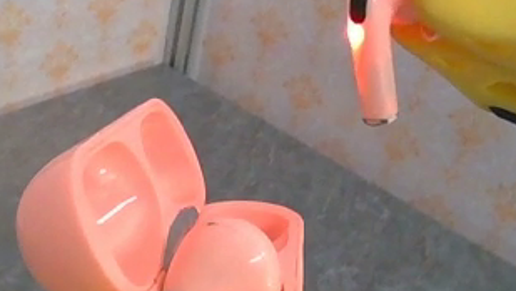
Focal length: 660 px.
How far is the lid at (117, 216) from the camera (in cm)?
8.7
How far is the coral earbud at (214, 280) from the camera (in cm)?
8.5
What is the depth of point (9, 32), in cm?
71.7
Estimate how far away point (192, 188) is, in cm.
11.4
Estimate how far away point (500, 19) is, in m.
0.098
